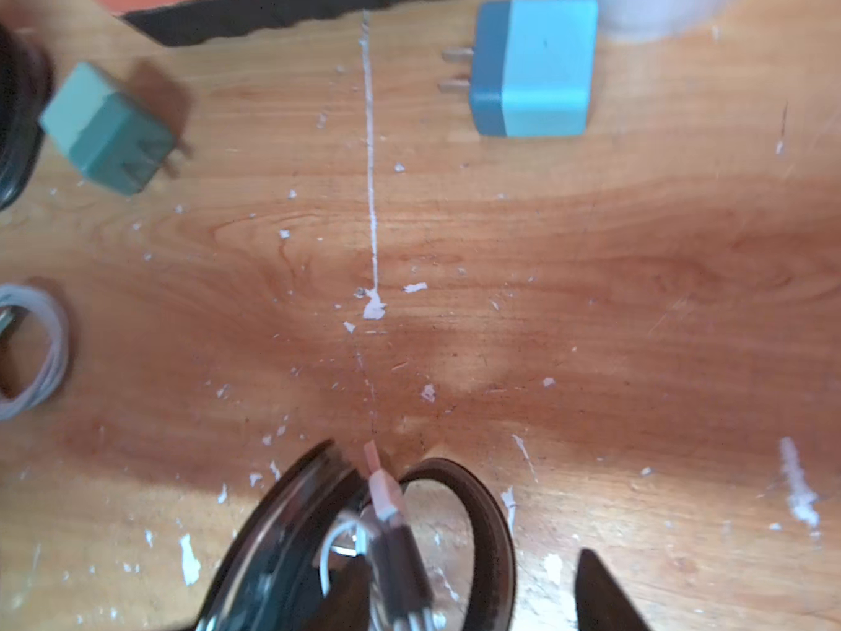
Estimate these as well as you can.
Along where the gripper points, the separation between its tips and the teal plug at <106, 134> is 149 mm.
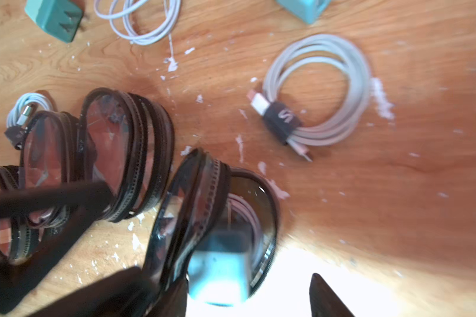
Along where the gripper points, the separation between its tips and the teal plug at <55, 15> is 192 mm.
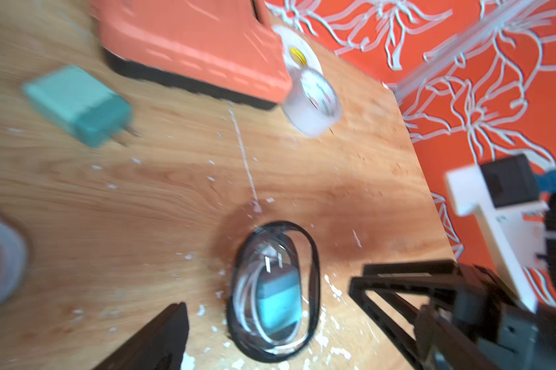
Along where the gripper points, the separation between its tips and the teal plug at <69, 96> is 111 mm.
